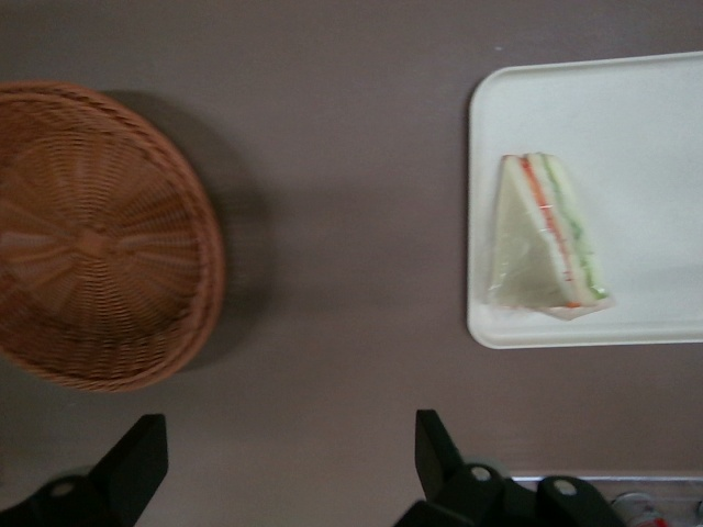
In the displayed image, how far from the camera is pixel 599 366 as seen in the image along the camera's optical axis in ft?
1.469

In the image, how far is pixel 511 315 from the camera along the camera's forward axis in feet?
1.422

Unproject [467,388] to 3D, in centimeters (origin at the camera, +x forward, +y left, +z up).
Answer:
(46.6, -12.4, -13.0)

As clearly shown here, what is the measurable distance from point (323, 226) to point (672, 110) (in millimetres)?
326

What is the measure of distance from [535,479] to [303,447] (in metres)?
0.274

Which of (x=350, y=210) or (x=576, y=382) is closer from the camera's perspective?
(x=350, y=210)

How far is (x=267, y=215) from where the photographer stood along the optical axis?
0.420 meters

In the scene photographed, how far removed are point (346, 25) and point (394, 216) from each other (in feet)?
0.567

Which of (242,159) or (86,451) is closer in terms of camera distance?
(242,159)

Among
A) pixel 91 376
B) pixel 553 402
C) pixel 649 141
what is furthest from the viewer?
pixel 553 402

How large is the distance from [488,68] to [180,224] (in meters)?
0.316

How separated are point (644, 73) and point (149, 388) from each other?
58.6cm

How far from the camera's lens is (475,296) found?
0.427 meters

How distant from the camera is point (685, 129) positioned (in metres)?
0.372

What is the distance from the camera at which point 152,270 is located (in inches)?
16.83

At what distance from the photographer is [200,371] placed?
48.0 centimetres

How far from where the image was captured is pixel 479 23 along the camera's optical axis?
359 millimetres

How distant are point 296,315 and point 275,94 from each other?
0.716 ft

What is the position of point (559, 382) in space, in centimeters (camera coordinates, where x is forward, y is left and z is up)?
(45.7, -22.1, -12.2)

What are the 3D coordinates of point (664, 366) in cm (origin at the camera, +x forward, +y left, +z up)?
(44.3, -32.4, -10.2)

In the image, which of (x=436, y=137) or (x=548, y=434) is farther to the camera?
(x=548, y=434)

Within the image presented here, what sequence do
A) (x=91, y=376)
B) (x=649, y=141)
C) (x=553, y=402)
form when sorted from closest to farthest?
(x=649, y=141) → (x=91, y=376) → (x=553, y=402)

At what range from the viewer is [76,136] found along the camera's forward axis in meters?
0.395
